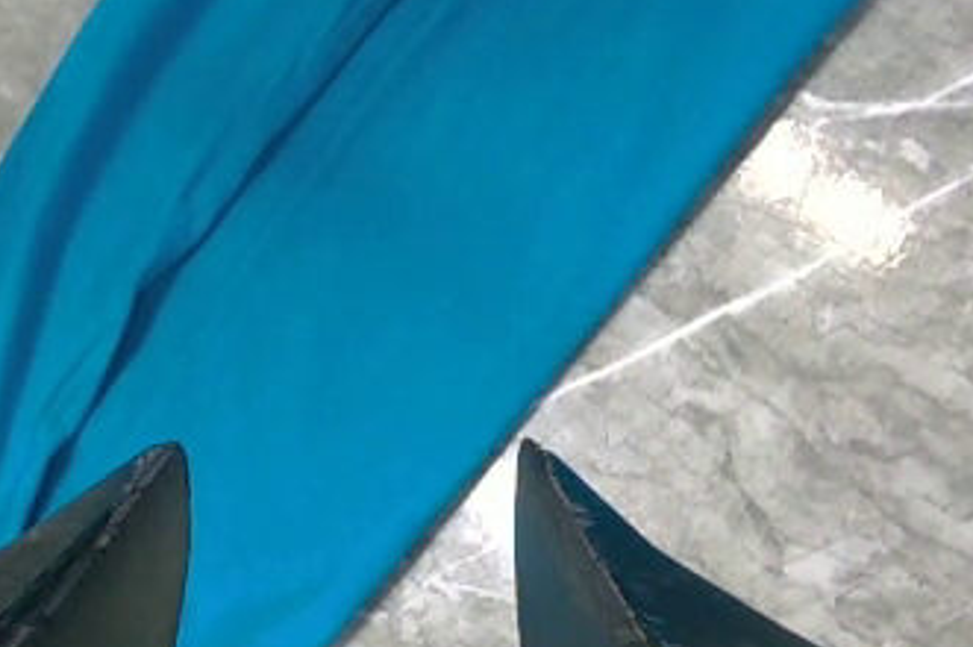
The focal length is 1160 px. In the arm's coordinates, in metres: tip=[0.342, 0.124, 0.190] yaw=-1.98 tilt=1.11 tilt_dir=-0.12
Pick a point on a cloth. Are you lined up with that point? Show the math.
Cloth: pixel (460, 22)
Going straight down, the gripper lands at: (713, 499)
Gap right in the picture: about -0.067 m
Gap up in the picture: about 0.143 m
Picture right, in the arm's axes = (cos(yaw), sin(yaw)) = (cos(-1.98), sin(-1.98)) = (-0.398, -0.917)
Picture up, in the arm's axes = (-sin(yaw), cos(yaw)) = (0.917, -0.398)
Move = gap right * picture right + gap up * picture up = -0.067 * (-0.398, -0.917) + 0.143 * (0.917, -0.398) = (0.158, 0.005) m
New position = tip + move = (0.342, 0.124) + (0.158, 0.005) = (0.500, 0.129) m
Length of the move = sqrt(0.158^2 + 0.005^2) = 0.158 m
Lined up (within 0.02 m)? 0.158 >= 0.02, so no
